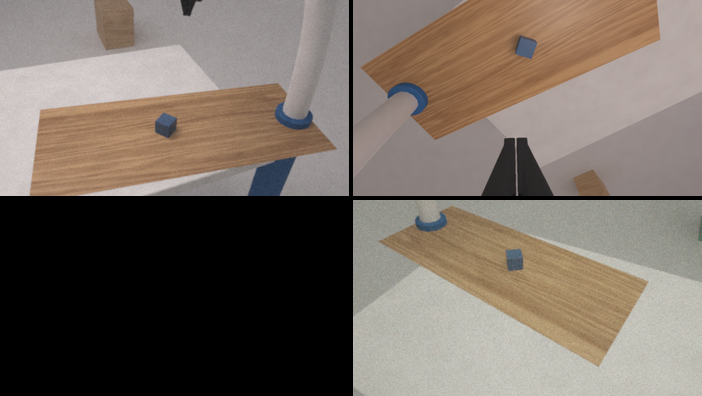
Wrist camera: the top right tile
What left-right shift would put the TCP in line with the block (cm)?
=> Right 2.6 cm
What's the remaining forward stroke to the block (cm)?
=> 25.4 cm
